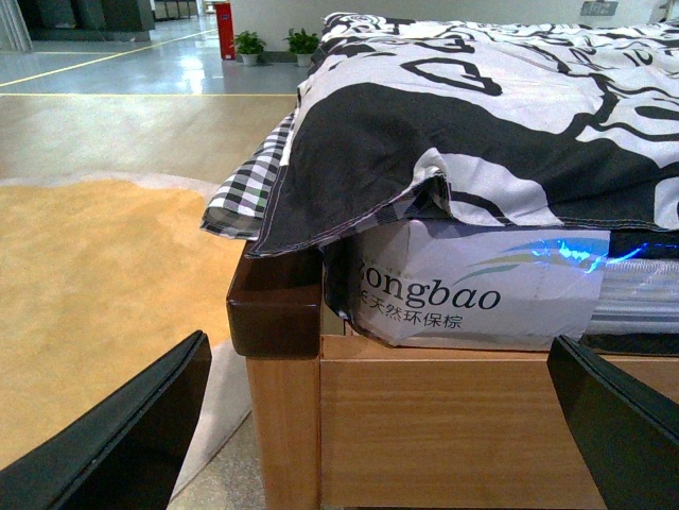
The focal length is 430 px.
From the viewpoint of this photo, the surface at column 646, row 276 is 231 mm away.
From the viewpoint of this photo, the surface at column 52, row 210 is 1252 mm away.
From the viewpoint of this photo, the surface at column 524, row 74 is 308 mm away.
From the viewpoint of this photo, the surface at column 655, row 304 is 238 mm away.
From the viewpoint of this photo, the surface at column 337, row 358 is 249 mm away.
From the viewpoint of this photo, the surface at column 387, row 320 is 245 mm away.
